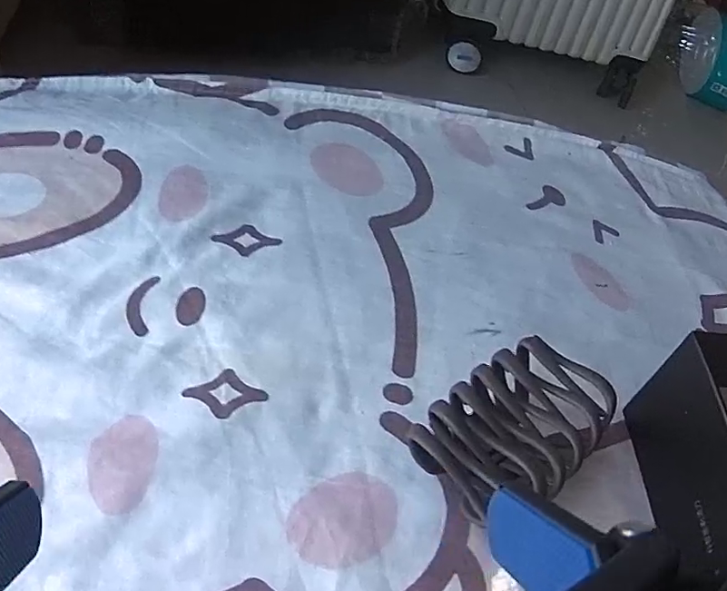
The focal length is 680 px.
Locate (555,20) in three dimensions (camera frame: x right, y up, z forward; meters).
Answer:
(0.290, 0.398, 0.905)

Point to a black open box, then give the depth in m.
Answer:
(675, 448), 0.307 m

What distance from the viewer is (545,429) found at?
0.286 meters

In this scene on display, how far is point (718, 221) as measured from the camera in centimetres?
52.0

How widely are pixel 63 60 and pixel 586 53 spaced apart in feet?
2.426

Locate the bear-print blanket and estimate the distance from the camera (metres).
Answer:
[129, 258], 0.344 metres

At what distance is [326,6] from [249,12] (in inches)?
3.77

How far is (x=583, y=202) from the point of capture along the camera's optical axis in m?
0.480

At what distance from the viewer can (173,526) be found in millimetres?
256

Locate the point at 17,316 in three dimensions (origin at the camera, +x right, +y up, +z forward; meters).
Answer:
(-0.170, -0.009, 0.304)

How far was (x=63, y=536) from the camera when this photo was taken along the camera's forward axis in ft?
0.787

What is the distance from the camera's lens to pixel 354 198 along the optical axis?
418 millimetres

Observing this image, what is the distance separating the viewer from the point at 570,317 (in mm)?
394

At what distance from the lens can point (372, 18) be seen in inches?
32.20

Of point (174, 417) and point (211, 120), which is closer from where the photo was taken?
point (174, 417)

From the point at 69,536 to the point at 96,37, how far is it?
0.697 m

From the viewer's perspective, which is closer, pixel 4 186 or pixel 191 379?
pixel 191 379

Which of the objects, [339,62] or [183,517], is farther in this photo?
[339,62]

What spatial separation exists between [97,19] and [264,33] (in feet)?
0.681
